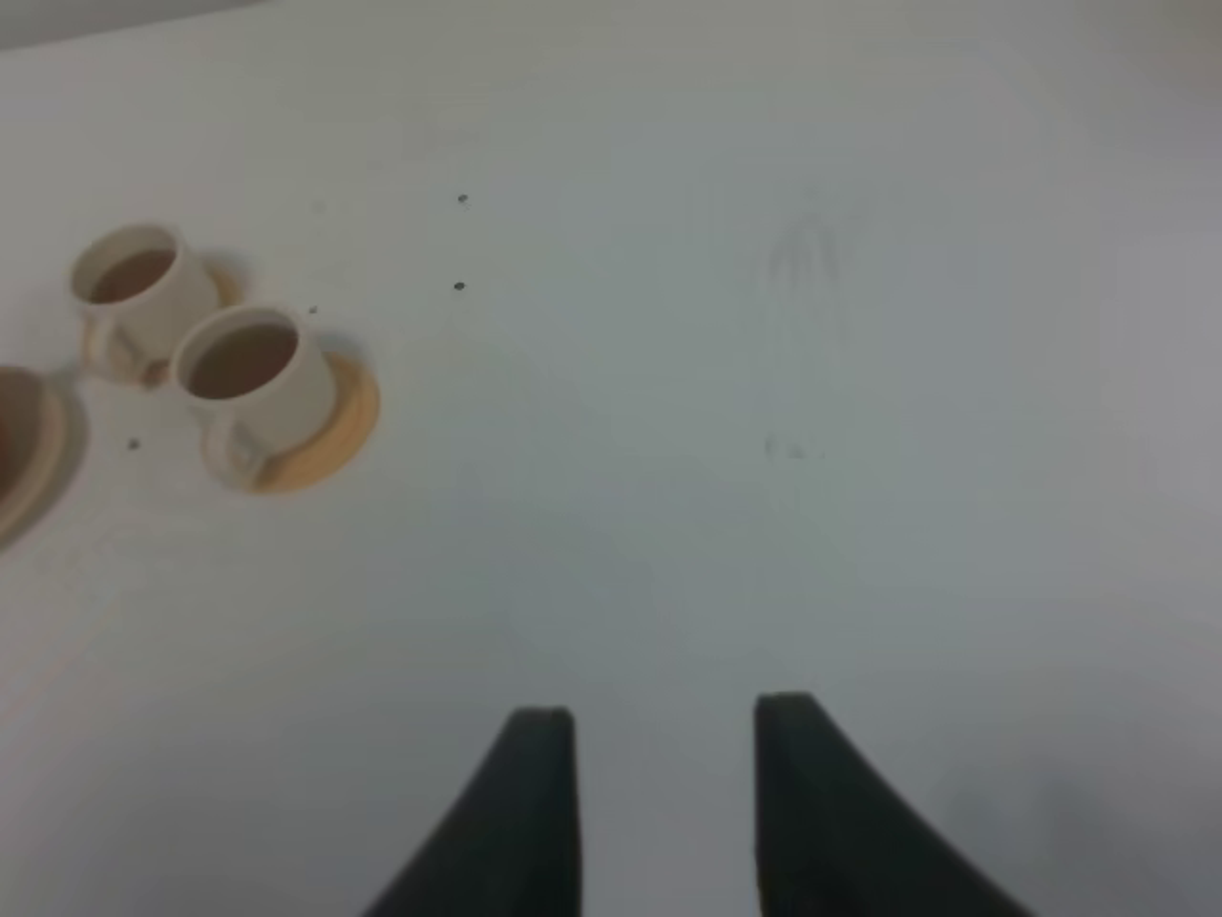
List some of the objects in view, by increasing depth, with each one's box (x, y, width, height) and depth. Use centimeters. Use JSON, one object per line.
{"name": "white mug", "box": [170, 306, 168, 183], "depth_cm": 44.6}
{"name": "round wooden coaster", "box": [250, 352, 130, 143], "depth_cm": 48.8}
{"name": "white mug", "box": [69, 224, 152, 156], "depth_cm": 50.5}
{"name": "round wooden coaster", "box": [80, 262, 162, 128], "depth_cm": 55.9}

